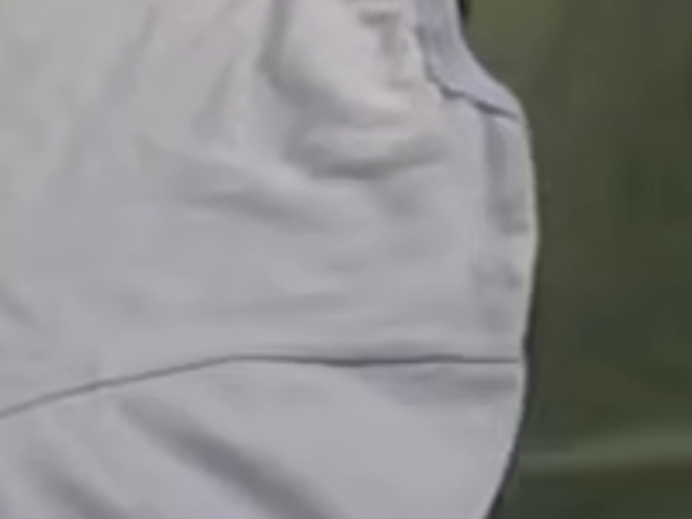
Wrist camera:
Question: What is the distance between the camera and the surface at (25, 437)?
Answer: 278 mm.

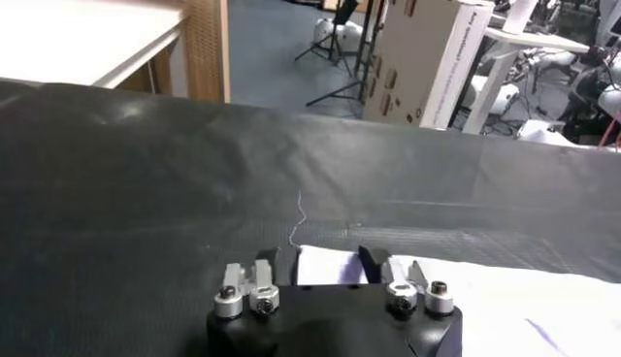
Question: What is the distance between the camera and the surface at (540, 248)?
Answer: 277 mm.

